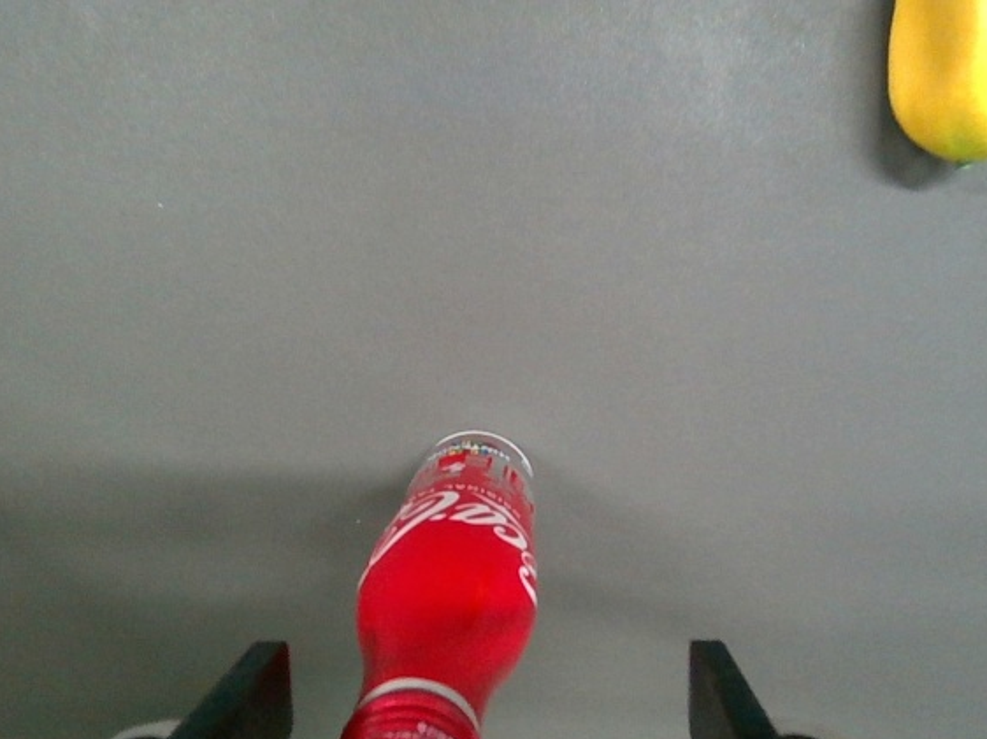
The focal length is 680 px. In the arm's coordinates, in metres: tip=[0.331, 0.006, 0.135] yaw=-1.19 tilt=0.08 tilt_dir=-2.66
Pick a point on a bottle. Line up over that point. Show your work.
Bottle: at (448, 583)
Where the gripper would land: (481, 654)
Offset right in the picture ~ -0.006 m
Offset up in the picture ~ 0.017 m
Picture right, in the arm's axes = (cos(yaw), sin(yaw)) = (cos(-1.19), sin(-1.19)) = (0.372, -0.928)
Picture up, in the arm's axes = (-sin(yaw), cos(yaw)) = (0.928, 0.372)
Move = offset right * picture right + offset up * picture up = -0.006 * (0.372, -0.928) + 0.017 * (0.928, 0.372) = (0.014, 0.012) m
Target = tip + move = (0.331, 0.006) + (0.014, 0.012) = (0.345, 0.018) m
Distance to move = sqrt(0.014**2 + 0.012**2) = 0.018 m
Lined up before the move (within 0.02 m)? 0.018 < 0.02, so yes
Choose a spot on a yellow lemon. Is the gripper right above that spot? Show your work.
Yellow lemon: at (975, 65)
Where the gripper would land: (481, 654)
Offset right in the picture ~ 0.169 m
Offset up in the picture ~ 0.153 m
Picture right, in the arm's axes = (cos(yaw), sin(yaw)) = (cos(-1.19), sin(-1.19)) = (0.372, -0.928)
Picture up, in the arm's axes = (-sin(yaw), cos(yaw)) = (0.928, 0.372)
Move = offset right * picture right + offset up * picture up = 0.169 * (0.372, -0.928) + 0.153 * (0.928, 0.372) = (0.205, -0.100) m
Target = tip + move = (0.331, 0.006) + (0.205, -0.100) = (0.536, -0.094) m
Distance to move = sqrt(0.205**2 + (-0.100)**2) = 0.228 m
Lined up (within 0.02 m)? 0.228 >= 0.02, so no
